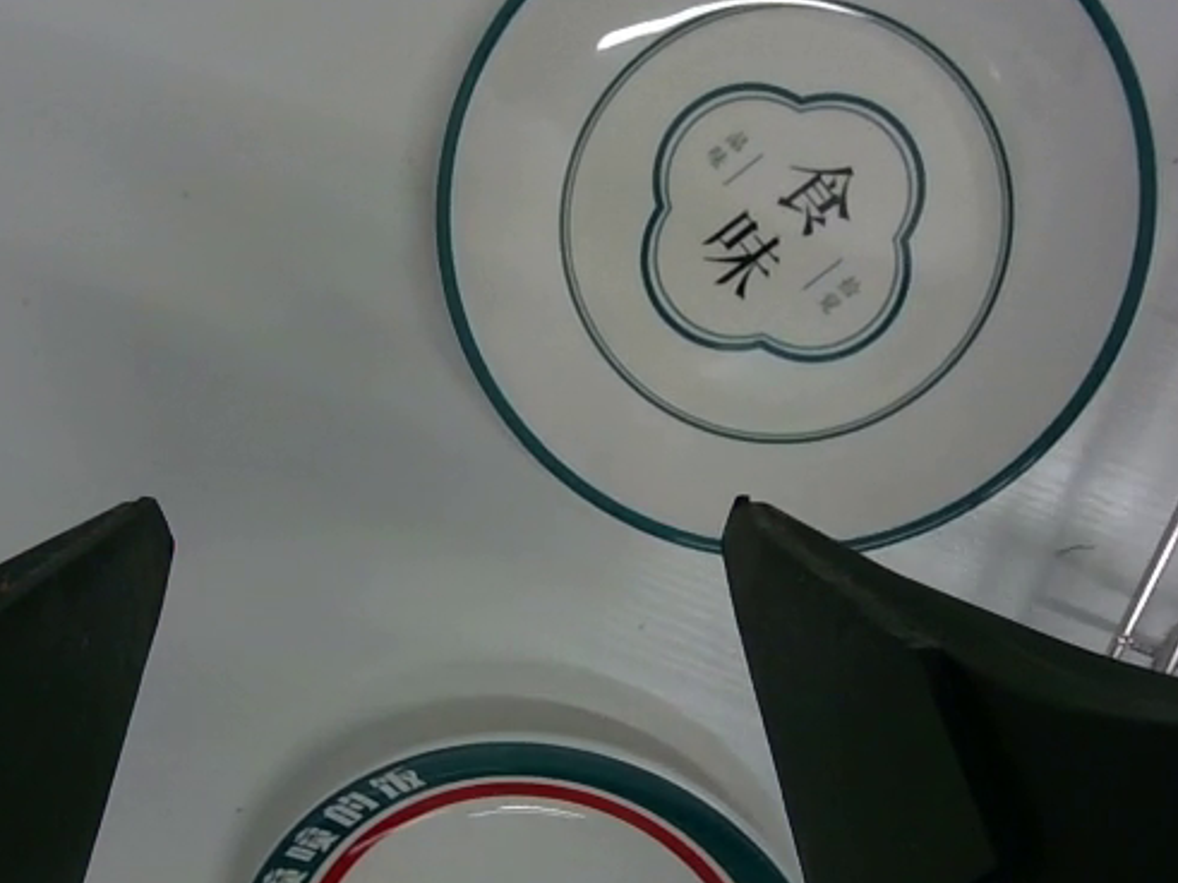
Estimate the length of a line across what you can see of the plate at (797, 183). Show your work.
Actual size ≈ 20.3 cm
Edge pixels: (439, 203), (1154, 193)
Apparent size = √((1154 − 439)² + (203 − 193)²) = 715 px
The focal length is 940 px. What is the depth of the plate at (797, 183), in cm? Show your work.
Distance from the camera = focal length × actual size ÷ apparent size = 940 × 20.3 ÷ 715 = 26.7 cm
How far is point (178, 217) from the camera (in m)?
0.306
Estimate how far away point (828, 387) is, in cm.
28.4
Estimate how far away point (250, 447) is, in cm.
30.8
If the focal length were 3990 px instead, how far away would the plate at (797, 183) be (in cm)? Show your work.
Distance from the camera = focal length × actual size ÷ apparent size = 3990 × 20.3 ÷ 715 = 113.3 cm
